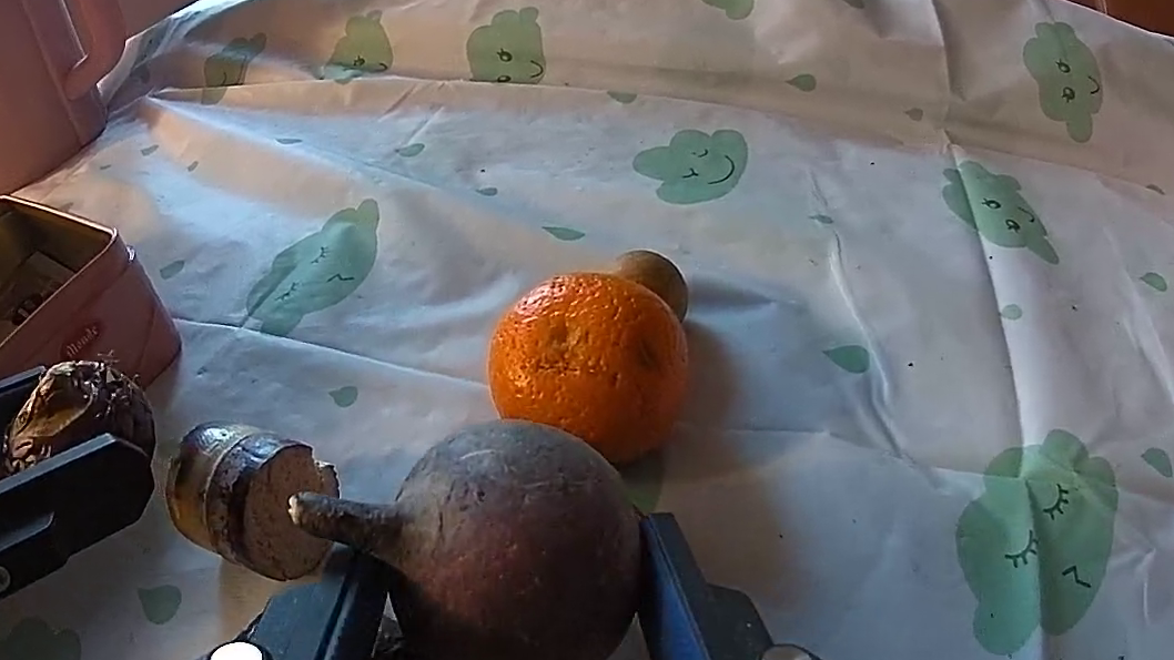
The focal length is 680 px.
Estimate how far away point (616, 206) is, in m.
0.239
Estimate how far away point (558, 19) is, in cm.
31.8
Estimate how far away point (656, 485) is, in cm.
15.5
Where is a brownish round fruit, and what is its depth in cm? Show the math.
Location: (666, 272)
Edge pixels: (625, 254), (688, 300)
Apparent size = √((688 - 625)² + (300 - 254)²) = 78 px
Physical size ≈ 2.1 cm
Depth = focal length × physical size / apparent size = 680 × 2.1 / 78 = 18.3 cm
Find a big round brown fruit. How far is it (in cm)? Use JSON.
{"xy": [506, 537], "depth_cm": 9.7}
